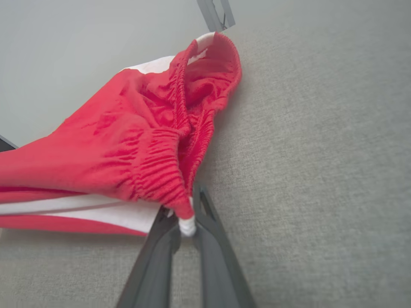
What's the depth of the spot at pixel (293,129) in this frame? Round it.
=> 0.14 m.
what is distance of the spot at pixel (241,156) to the camera
Round it.
=> 0.15 m.
Depth reading at the spot at pixel (335,92)? Round it.
=> 0.15 m.
Check the photo: how much farther is the spot at pixel (12,270) than the spot at pixel (380,73)? Round it.
=> 0.03 m.
The spot at pixel (7,52) is how far from the camera? Round it.
=> 0.60 m.
What is the distance between the camera and the spot at pixel (401,187)? Round it.
=> 0.10 m.
Distance, the spot at pixel (401,187) to the spot at pixel (241,156)? Round it.
=> 0.08 m.
